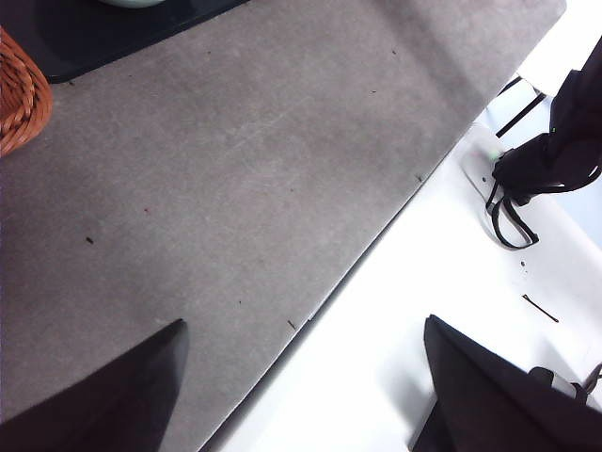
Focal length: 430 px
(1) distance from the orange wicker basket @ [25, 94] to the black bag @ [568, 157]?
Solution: about 44.0 cm
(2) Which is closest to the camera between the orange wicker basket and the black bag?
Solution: the orange wicker basket
